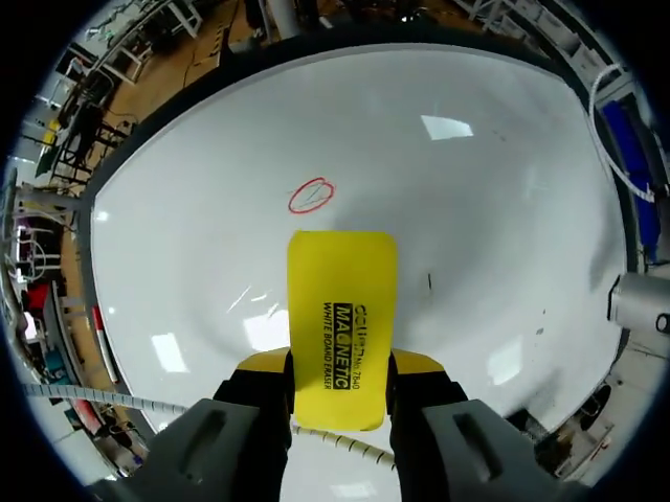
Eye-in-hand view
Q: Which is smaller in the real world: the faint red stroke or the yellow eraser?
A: the faint red stroke
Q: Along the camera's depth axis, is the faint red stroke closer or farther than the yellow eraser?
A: farther
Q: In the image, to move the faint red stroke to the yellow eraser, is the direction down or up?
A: down
